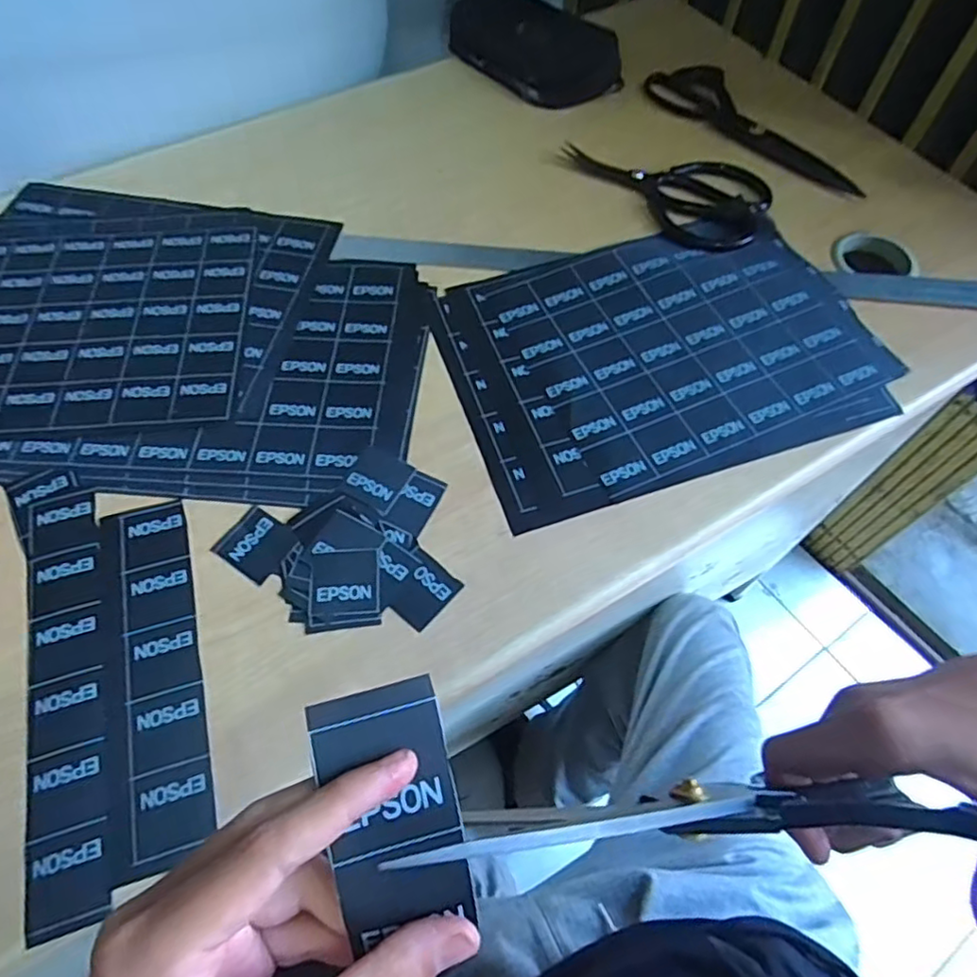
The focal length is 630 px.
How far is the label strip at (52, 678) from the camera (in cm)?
35.7
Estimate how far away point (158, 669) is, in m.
0.35
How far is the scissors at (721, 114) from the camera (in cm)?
60.7
